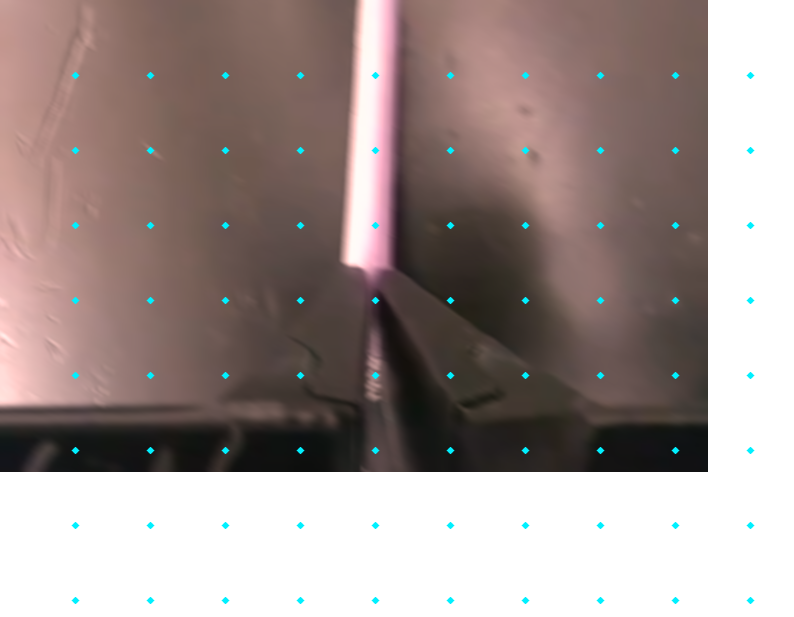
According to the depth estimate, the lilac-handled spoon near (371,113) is 12.5 cm from the camera.
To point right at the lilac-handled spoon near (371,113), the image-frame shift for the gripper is up.
